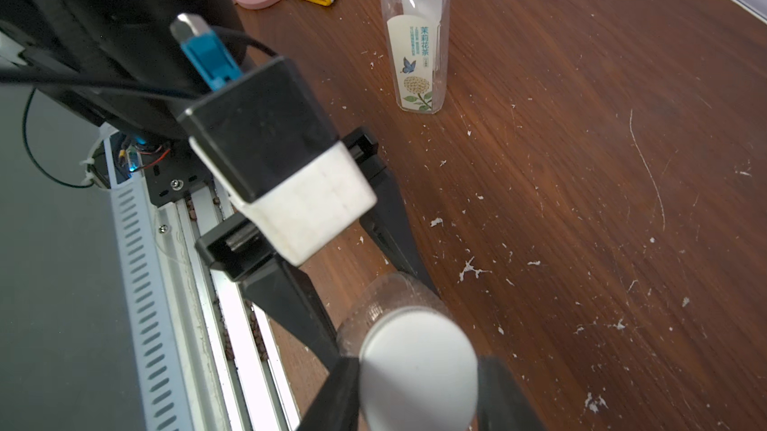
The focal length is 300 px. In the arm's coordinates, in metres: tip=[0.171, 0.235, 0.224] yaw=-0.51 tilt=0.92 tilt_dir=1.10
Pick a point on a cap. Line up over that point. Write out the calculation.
Cap: at (419, 391)
Going straight down, the gripper lands at: (407, 374)
Error right in the picture: about 0.004 m
Error up in the picture: about -0.005 m
Picture right, in the arm's axes = (cos(yaw), sin(yaw)) = (cos(-0.51), sin(-0.51)) = (0.873, -0.488)
Picture up, in the arm's axes = (-sin(yaw), cos(yaw)) = (0.488, 0.873)
Move = error right * picture right + error up * picture up = 0.004 * (0.873, -0.488) + (-0.005) * (0.488, 0.873) = (0.001, -0.006) m
Goal = tip + move = (0.171, 0.235) + (0.001, -0.006) = (0.172, 0.229) m
Length of the move = sqrt(0.001^2 + (-0.006)^2) = 0.006 m
Lined up before the move (within 0.02 m)? 0.006 < 0.02, so yes
